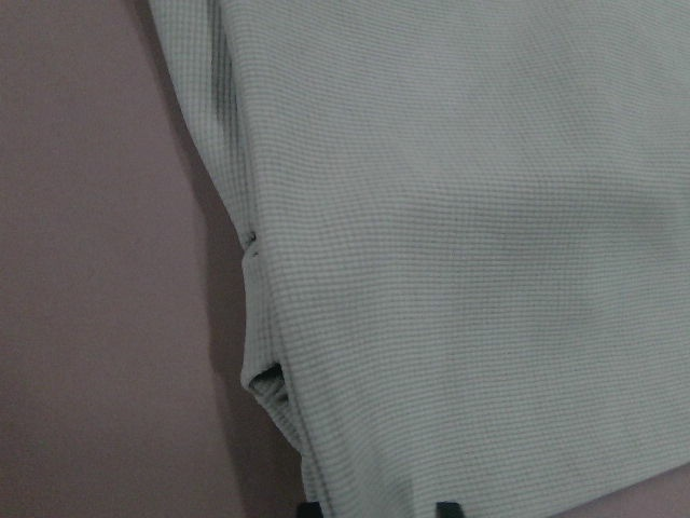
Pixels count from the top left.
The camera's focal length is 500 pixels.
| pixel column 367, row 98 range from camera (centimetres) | 17 |
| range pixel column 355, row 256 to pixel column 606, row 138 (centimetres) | 12 |
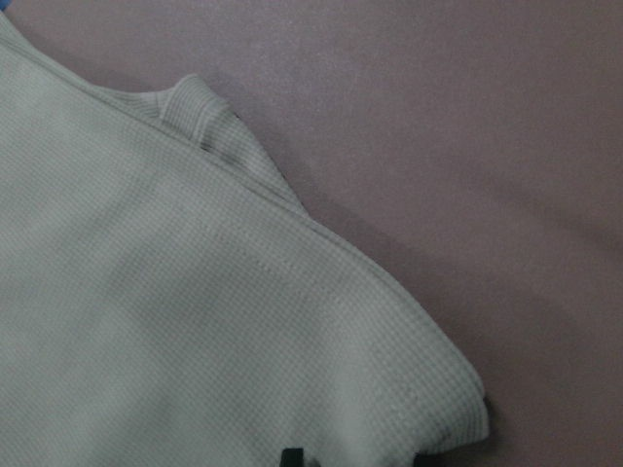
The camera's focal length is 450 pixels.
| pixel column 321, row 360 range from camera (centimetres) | 16 |
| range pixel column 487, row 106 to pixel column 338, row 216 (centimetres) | 7 |
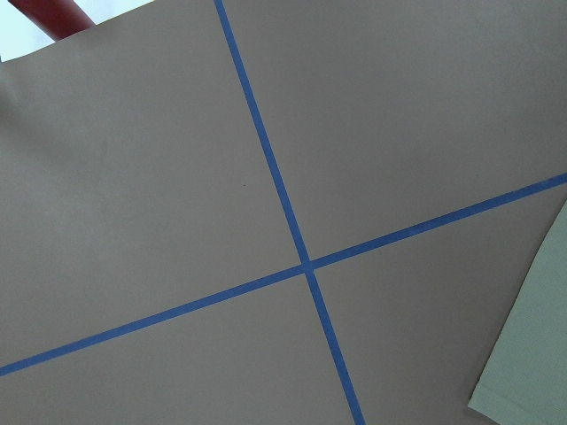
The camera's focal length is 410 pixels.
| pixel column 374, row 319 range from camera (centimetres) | 43 |
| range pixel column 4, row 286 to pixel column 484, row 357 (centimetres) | 55 |
